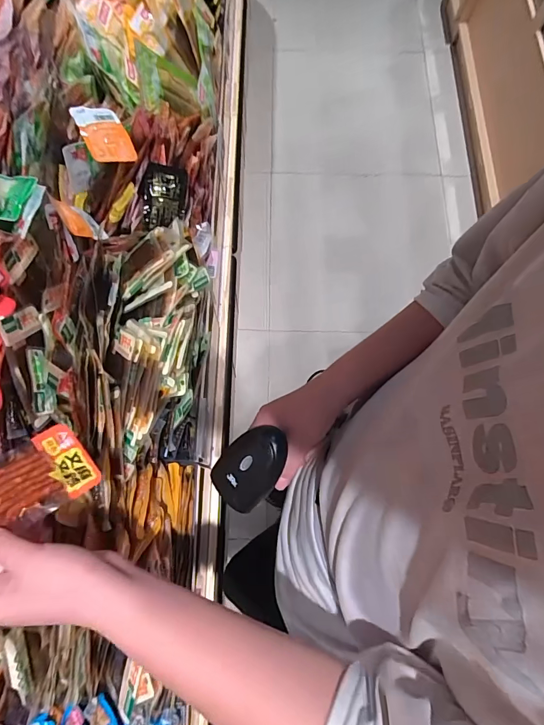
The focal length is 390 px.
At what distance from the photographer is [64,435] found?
1.258ft

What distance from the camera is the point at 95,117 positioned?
61.0 cm

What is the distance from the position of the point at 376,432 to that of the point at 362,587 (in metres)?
0.143

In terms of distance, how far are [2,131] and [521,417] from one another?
2.223 ft

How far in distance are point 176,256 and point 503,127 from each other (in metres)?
1.677

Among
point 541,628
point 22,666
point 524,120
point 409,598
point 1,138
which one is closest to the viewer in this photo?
point 541,628

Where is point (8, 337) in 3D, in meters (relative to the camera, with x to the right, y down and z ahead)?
(-0.313, -0.030, 0.440)

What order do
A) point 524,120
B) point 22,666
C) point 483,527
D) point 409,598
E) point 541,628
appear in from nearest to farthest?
point 541,628 < point 483,527 < point 409,598 < point 22,666 < point 524,120

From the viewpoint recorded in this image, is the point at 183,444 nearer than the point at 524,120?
Yes

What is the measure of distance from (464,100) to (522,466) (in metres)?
2.504

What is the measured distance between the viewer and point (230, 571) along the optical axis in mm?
824

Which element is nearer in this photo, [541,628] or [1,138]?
[541,628]

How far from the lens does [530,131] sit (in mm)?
1499

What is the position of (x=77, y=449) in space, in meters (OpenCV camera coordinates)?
(-0.200, 0.089, 0.383)

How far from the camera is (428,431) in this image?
0.302 metres

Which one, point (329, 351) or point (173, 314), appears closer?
point (173, 314)

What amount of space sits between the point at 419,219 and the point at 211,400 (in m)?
1.747

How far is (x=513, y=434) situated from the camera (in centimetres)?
23.3

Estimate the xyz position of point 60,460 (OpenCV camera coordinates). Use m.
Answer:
(-0.211, 0.097, 0.371)

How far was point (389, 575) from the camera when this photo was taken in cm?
32.4

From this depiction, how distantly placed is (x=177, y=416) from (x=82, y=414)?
5.10 inches

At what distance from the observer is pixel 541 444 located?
8.48 inches

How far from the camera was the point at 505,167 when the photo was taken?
1609 mm
